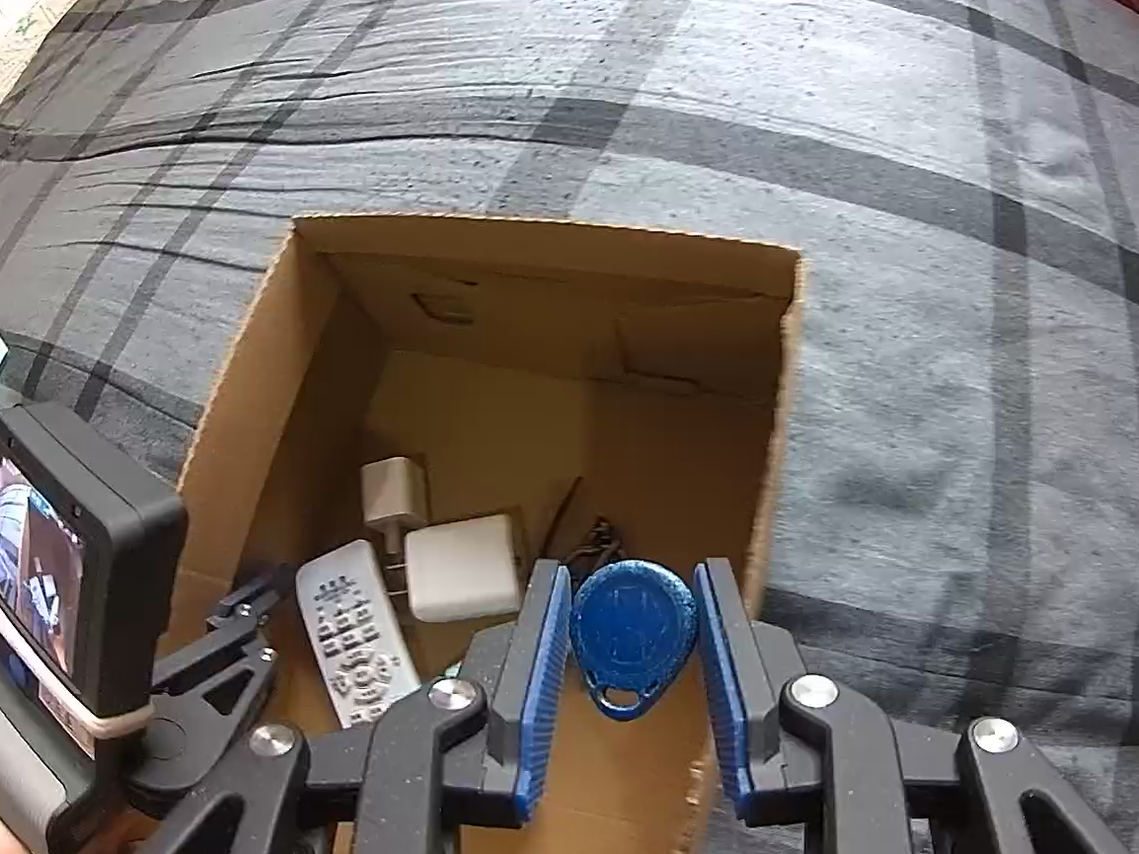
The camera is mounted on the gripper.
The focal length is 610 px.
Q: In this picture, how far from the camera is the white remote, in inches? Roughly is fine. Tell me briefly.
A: I'd say 10 inches.
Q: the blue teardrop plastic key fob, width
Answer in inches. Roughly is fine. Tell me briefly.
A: Somewhere near 1 inch.
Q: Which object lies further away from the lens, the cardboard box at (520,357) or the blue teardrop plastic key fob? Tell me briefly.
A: the cardboard box
